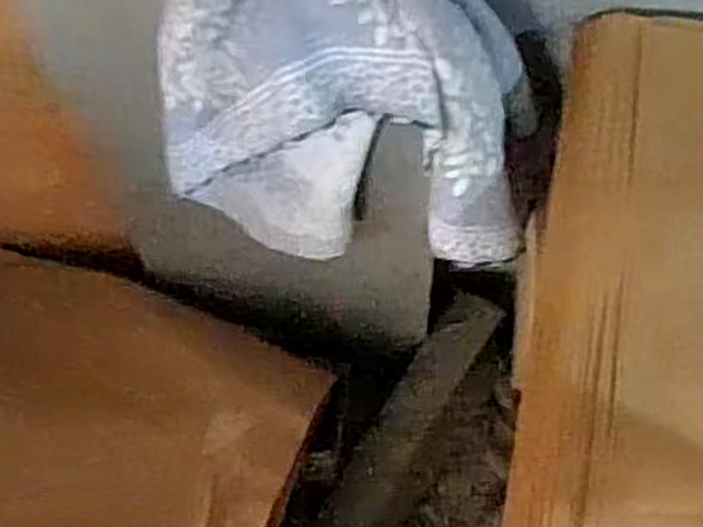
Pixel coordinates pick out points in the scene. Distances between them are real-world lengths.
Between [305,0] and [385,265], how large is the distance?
1.417 ft

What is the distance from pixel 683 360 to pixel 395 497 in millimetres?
609

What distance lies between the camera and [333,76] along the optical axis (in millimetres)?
659

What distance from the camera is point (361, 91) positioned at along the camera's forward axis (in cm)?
66.6

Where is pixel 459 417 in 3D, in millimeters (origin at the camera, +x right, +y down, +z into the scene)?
(141, 202, 1125)

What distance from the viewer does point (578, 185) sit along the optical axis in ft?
2.148

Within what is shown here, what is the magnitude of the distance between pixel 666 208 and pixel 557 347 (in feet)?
0.442

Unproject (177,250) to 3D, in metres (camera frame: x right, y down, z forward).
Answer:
(-0.191, -0.008, 1.058)

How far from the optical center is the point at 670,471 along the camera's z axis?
0.555 meters

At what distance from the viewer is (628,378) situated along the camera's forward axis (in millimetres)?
587

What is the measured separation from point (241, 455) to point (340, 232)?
0.294m

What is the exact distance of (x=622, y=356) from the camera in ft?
1.952

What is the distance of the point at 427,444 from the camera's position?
112.4cm

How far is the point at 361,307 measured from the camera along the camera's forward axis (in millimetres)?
1060

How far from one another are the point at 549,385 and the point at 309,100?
264 mm

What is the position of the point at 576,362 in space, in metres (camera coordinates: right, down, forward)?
(0.157, 0.070, 0.600)

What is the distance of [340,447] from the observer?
43.60 inches
